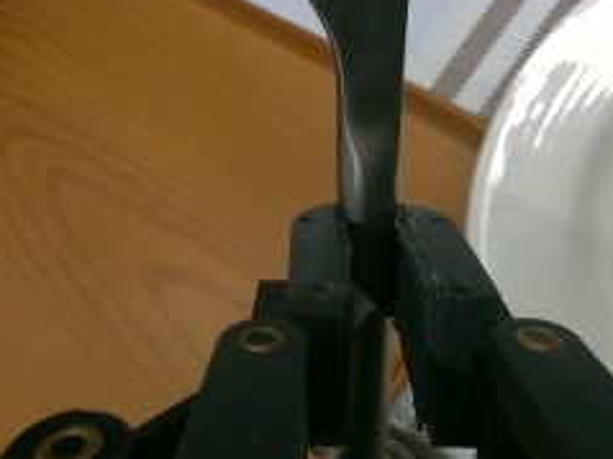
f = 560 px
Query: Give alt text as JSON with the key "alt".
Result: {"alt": "Black gripper jaws holding a metal utensil above a wood-grain surface, beside a shiny white dish"}
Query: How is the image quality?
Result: Dim and slightly blurry
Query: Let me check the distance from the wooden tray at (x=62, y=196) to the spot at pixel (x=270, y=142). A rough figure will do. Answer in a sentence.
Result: I get 5 inches.
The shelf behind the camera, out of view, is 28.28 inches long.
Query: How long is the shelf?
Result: The shelf is 28.28 inches long.
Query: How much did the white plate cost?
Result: I can't tell the plate's price from a photo.
